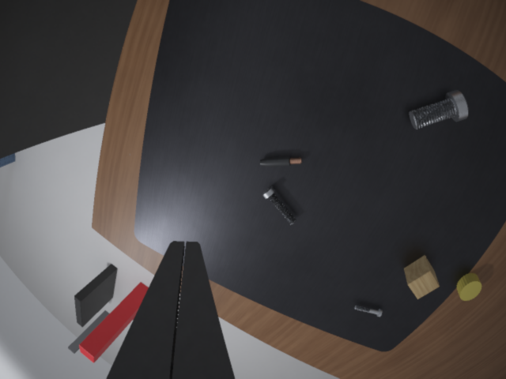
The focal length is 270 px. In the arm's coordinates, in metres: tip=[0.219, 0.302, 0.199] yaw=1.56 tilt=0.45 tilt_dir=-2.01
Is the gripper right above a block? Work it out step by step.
Block: pixel (421, 277)
Going straight down, the gripper lands at: (275, 143)
Offset right in the picture ≈ 0.172 m
Offset up in the picture ≈ -0.094 m
Picture right, in the arm's axes = (cos(yaw), sin(yaw)) = (cos(1.56), sin(1.56)) = (0.011, 1.000)
Picture up, in the arm's axes = (-sin(yaw), cos(yaw)) = (-1.000, 0.011)
Move = offset right * picture right + offset up * picture up = 0.172 * (0.011, 1.000) + (-0.094) * (-1.000, 0.011) = (0.096, 0.171) m
New position = tip + move = (0.219, 0.302) + (0.096, 0.171) = (0.315, 0.473) m
Distance to move = sqrt(0.096^2 + 0.171^2) = 0.196 m
Lined up (within 0.02 m)? 0.196 >= 0.02, so no
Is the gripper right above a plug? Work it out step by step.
Plug: pixel (280, 161)
Going straight down, the gripper lands at: (275, 143)
Offset right in the picture ≈ 0.007 m
Offset up in the picture ≈ -0.014 m
Picture right, in the arm's axes = (cos(yaw), sin(yaw)) = (cos(1.56), sin(1.56)) = (0.011, 1.000)
Picture up, in the arm's axes = (-sin(yaw), cos(yaw)) = (-1.000, 0.011)
Move = offset right * picture right + offset up * picture up = 0.007 * (0.011, 1.000) + (-0.014) * (-1.000, 0.011) = (0.014, 0.007) m
New position = tip + move = (0.219, 0.302) + (0.014, 0.007) = (0.233, 0.309) m
Distance to move = sqrt(0.014^2 + 0.007^2) = 0.016 m
Lined up (within 0.02 m)? 0.016 < 0.02, so yes
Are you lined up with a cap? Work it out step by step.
Cap: pixel (469, 287)
Going straight down, the gripper lands at: (275, 143)
Offset right in the picture ≈ 0.251 m
Offset up in the picture ≈ -0.106 m
Picture right, in the arm's axes = (cos(yaw), sin(yaw)) = (cos(1.56), sin(1.56)) = (0.011, 1.000)
Picture up, in the arm's axes = (-sin(yaw), cos(yaw)) = (-1.000, 0.011)
Move = offset right * picture right + offset up * picture up = 0.251 * (0.011, 1.000) + (-0.106) * (-1.000, 0.011) = (0.109, 0.250) m
New position = tip + move = (0.219, 0.302) + (0.109, 0.250) = (0.328, 0.552) m
Distance to move = sqrt(0.109^2 + 0.250^2) = 0.273 m
Lined up (within 0.02 m)? 0.273 >= 0.02, so no
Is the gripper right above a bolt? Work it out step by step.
Bolt: pixel (441, 110)
Going straight down, the gripper lands at: (275, 143)
Offset right in the picture ≈ 0.139 m
Offset up in the picture ≈ 0.059 m
Picture right, in the arm's axes = (cos(yaw), sin(yaw)) = (cos(1.56), sin(1.56)) = (0.011, 1.000)
Picture up, in the arm's axes = (-sin(yaw), cos(yaw)) = (-1.000, 0.011)
Move = offset right * picture right + offset up * picture up = 0.139 * (0.011, 1.000) + 0.059 * (-1.000, 0.011) = (-0.057, 0.140) m
New position = tip + move = (0.219, 0.302) + (-0.057, 0.140) = (0.162, 0.442) m
Distance to move = sqrt((-0.057)^2 + 0.140^2) = 0.151 m
Lined up (within 0.02 m)? 0.151 >= 0.02, so no
